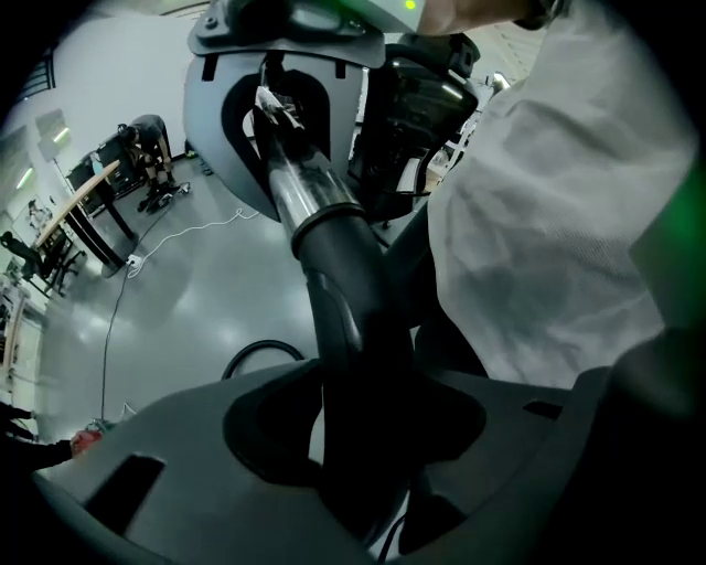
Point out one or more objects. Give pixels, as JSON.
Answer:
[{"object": "black handle", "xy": [348, 297]}]

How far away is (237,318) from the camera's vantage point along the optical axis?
0.808 meters

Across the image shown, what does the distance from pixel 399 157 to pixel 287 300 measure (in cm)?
90.9

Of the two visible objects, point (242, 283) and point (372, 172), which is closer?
point (372, 172)

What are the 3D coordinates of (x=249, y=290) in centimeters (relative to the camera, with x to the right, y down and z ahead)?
(-61.9, 6.7, 90.7)

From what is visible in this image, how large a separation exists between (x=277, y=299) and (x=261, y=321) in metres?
0.153

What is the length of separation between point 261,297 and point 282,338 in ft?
0.917

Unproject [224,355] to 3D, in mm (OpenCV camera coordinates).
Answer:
(-661, 392, 689)

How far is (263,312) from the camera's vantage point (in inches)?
33.70

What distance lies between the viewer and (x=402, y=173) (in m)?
0.625

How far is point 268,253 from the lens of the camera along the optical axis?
107.8 cm

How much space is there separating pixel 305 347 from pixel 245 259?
0.715 m

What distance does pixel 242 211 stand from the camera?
1.273m

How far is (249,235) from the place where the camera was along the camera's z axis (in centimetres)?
113.3

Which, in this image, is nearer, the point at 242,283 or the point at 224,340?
the point at 224,340

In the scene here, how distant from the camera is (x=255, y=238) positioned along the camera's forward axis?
1.125m

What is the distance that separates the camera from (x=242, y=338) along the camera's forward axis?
0.758 meters
